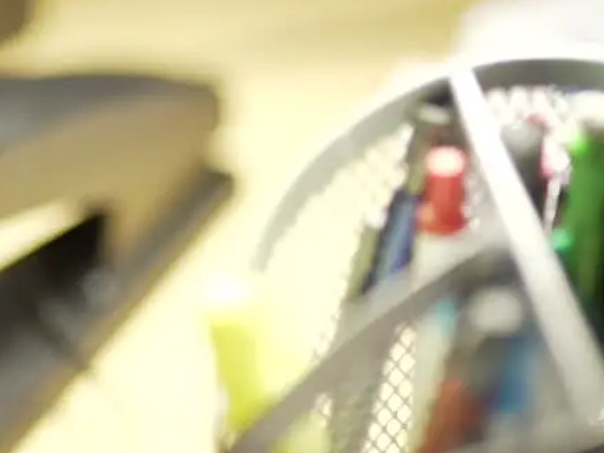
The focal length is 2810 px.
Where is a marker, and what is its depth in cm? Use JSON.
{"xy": [428, 264], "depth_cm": 59.3}
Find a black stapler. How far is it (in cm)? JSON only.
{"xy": [11, 307], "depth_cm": 75.8}
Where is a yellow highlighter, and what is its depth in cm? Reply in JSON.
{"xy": [302, 448], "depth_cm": 55.9}
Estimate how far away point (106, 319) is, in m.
0.758
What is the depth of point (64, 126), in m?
0.730
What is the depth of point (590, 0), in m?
0.799
